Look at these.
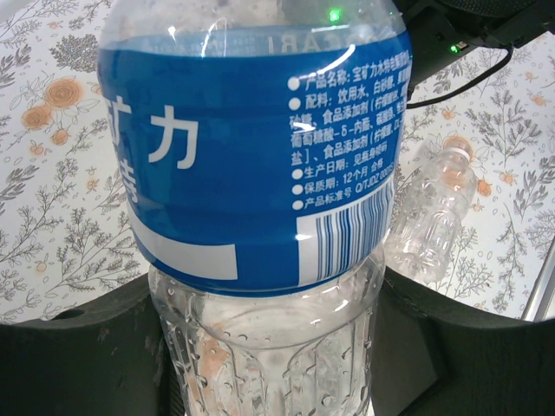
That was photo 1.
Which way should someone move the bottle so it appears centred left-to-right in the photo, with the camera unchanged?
Left
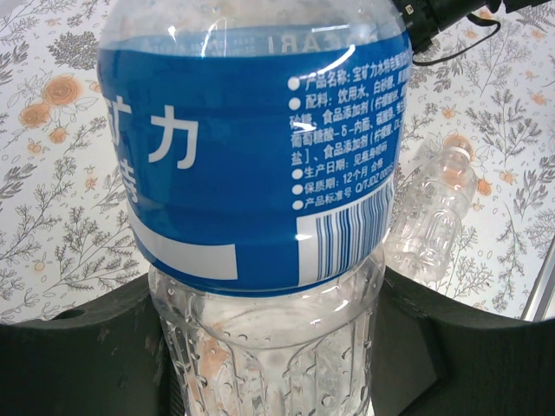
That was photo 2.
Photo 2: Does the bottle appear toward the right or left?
Right
